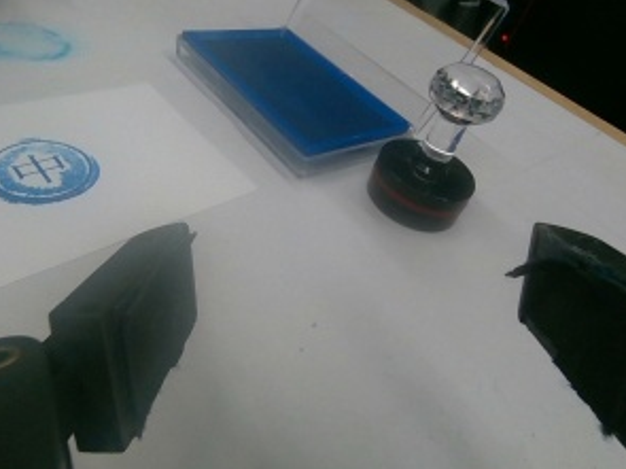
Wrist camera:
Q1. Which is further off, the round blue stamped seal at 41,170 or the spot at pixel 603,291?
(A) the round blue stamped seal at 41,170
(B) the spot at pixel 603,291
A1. A

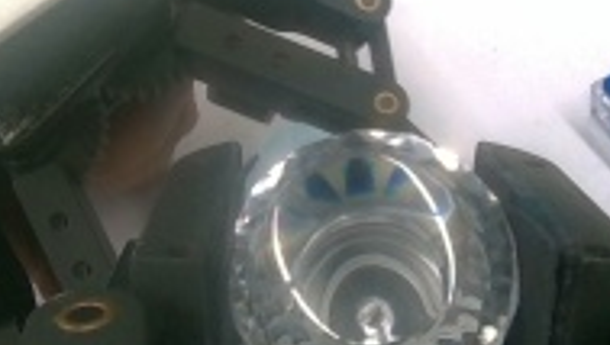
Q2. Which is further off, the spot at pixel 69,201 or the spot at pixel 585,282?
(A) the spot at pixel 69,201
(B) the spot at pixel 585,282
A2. A

